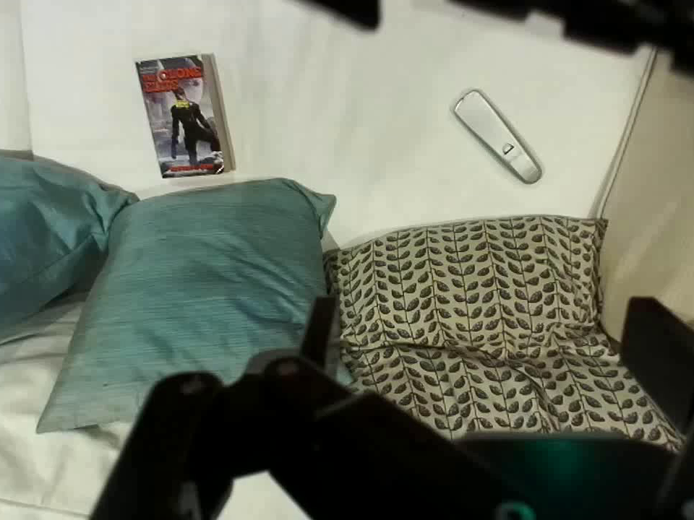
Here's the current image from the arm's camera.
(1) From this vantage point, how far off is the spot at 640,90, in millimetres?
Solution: In this image, the depth of the spot at 640,90 is roughly 731 millimetres.
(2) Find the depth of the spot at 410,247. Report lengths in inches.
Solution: The distance from the camera to the spot at 410,247 is 31.3 inches.
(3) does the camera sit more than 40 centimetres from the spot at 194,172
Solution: yes
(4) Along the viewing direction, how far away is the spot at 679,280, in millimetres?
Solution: The spot at 679,280 is at a depth of 656 millimetres.
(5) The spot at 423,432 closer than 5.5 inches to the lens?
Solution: yes
